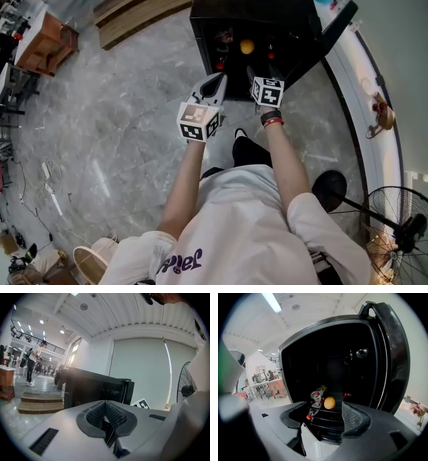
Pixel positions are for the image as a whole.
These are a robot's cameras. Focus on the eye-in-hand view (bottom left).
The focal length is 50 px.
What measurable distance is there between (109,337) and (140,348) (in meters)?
1.27

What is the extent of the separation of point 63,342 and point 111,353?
7526 millimetres

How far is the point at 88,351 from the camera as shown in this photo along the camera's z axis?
2.16 metres

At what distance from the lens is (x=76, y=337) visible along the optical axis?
4.20 metres

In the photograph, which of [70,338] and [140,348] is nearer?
[140,348]

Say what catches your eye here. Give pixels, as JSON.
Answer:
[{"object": "person", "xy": [32, 362]}]

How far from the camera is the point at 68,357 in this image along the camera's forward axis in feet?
14.42

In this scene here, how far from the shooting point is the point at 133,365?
1.33 m

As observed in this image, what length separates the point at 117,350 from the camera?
165.5 cm

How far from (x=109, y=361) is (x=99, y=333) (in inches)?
61.36

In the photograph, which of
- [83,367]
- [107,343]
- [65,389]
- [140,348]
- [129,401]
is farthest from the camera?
[83,367]

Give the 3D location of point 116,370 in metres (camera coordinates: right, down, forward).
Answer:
(0.374, -0.201, 1.568)

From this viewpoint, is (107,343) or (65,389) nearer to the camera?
(65,389)

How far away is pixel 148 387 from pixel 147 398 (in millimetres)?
296

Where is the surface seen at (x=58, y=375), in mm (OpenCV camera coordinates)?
(-1951, -55, 1655)

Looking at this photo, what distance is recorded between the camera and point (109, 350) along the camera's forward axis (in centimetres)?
154.3

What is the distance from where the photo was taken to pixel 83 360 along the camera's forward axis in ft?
7.37

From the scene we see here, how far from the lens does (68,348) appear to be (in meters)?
5.00
